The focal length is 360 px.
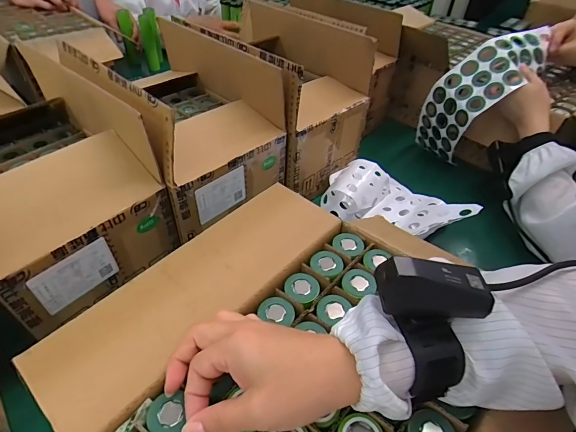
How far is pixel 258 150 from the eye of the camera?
1.627 feet

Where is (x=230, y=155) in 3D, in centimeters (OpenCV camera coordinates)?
(-7.5, -7.8, 46.5)

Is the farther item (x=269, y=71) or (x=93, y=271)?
(x=269, y=71)

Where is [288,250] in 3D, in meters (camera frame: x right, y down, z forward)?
(0.000, 0.034, 0.361)

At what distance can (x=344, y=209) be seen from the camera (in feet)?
2.078

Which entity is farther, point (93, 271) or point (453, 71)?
point (453, 71)

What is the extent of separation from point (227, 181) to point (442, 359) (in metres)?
0.339

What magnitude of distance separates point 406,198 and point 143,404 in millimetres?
527

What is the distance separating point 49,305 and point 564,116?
74.7cm

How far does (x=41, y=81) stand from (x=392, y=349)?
0.564m

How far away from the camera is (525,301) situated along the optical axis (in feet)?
0.814

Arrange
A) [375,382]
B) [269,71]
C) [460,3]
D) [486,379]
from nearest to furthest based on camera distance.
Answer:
[375,382], [486,379], [269,71], [460,3]

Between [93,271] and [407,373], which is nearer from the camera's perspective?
[407,373]

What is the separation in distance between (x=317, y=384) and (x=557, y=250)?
0.487m

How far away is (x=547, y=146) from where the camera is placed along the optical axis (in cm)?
54.1

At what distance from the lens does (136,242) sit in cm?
43.2

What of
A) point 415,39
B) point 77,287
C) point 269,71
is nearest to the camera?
point 77,287

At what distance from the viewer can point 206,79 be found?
58.6 centimetres

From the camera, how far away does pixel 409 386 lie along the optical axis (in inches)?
9.05

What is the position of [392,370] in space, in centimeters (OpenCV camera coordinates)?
(6.5, 9.6, 22.4)

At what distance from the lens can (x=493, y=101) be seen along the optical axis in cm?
58.7

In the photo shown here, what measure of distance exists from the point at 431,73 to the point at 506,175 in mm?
273

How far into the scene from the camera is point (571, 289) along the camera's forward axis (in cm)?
25.0
